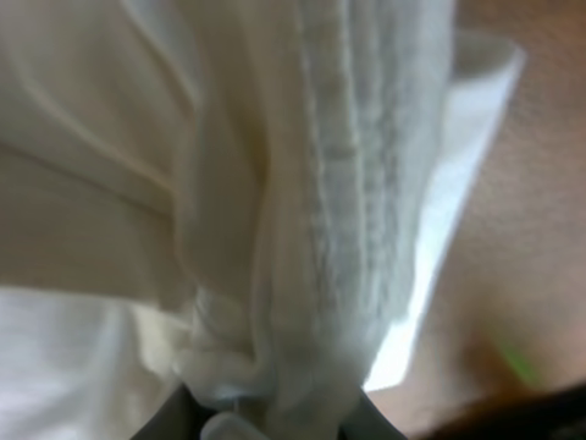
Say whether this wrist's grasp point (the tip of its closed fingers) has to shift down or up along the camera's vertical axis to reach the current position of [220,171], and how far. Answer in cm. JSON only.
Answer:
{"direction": "up", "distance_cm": 5.2}

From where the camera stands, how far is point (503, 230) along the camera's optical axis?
0.695ft

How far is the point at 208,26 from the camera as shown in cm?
12.5

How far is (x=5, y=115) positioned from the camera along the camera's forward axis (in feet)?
0.409

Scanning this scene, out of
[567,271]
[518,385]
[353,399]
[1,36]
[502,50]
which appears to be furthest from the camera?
[518,385]

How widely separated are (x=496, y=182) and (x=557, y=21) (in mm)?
69

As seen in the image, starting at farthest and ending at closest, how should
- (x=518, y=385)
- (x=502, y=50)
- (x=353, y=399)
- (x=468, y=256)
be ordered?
(x=518, y=385) → (x=468, y=256) → (x=502, y=50) → (x=353, y=399)

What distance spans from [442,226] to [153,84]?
145 millimetres

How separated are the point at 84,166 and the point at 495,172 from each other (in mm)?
178

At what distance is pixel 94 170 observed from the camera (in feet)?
0.471

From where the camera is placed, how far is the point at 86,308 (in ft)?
0.550

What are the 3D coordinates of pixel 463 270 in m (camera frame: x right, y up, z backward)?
(0.092, -0.028, -0.219)

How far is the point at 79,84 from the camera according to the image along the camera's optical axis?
0.126m

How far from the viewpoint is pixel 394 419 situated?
0.283m

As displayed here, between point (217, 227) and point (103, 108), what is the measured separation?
2.33 inches

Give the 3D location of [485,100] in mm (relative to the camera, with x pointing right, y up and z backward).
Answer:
(79, 49, -166)

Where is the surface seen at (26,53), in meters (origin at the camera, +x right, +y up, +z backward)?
(-0.082, 0.051, -0.116)

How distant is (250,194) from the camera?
155mm

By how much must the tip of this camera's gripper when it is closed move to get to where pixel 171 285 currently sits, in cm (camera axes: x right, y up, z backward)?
(-4.7, 0.6, -7.4)

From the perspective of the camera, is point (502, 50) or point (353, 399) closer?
point (353, 399)

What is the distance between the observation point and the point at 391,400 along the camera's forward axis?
268 millimetres

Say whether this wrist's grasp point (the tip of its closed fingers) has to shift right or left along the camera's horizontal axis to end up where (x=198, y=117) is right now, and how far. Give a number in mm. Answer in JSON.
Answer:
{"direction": "left", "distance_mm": 28}

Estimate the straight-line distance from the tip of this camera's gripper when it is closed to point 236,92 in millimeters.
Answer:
90

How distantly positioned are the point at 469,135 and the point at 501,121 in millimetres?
16

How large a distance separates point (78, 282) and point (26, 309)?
2.6 centimetres

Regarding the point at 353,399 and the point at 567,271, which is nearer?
the point at 353,399

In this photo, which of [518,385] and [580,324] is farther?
[518,385]
